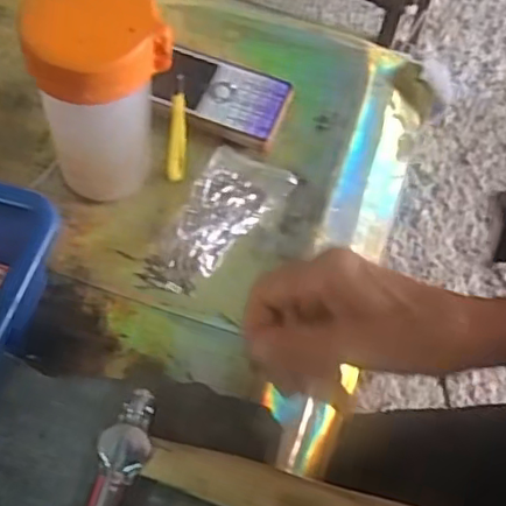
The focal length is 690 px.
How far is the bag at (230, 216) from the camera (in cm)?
43.6
